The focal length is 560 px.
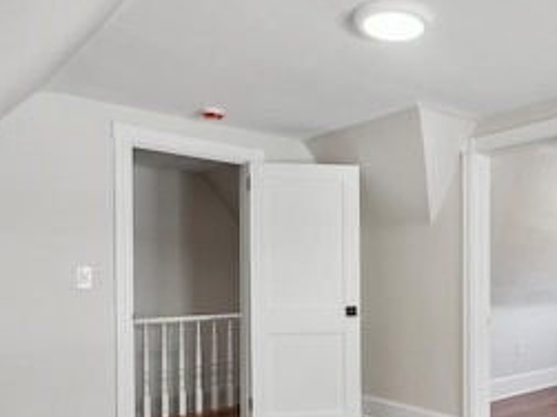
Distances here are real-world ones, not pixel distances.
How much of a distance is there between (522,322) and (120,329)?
3.50 m

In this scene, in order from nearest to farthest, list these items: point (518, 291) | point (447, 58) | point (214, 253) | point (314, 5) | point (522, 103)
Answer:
1. point (314, 5)
2. point (447, 58)
3. point (522, 103)
4. point (518, 291)
5. point (214, 253)

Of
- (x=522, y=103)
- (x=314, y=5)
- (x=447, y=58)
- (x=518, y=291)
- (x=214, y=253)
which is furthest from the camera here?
(x=214, y=253)

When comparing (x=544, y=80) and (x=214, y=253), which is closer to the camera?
(x=544, y=80)

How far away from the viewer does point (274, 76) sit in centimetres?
316

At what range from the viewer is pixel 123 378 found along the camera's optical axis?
3.78 metres

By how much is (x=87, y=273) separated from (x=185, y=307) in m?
2.36

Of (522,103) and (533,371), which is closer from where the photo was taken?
(522,103)

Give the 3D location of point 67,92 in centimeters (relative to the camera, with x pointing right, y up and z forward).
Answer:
(-109, 62, 376)

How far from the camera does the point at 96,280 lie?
12.6 ft

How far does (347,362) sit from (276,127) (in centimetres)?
177

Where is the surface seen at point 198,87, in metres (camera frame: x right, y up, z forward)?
(-0.37, 0.64, 3.45)

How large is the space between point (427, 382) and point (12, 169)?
284 centimetres

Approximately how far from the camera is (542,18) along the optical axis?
7.17 feet

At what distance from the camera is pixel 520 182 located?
15.0ft

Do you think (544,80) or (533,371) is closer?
(544,80)

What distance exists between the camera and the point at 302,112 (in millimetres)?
3808

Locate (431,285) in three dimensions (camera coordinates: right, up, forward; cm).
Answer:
(111, -55, 392)

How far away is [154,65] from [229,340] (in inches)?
117

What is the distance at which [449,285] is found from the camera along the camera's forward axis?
3.77 metres

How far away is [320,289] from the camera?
4168 mm

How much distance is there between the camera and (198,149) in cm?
422

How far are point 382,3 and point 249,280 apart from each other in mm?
2441
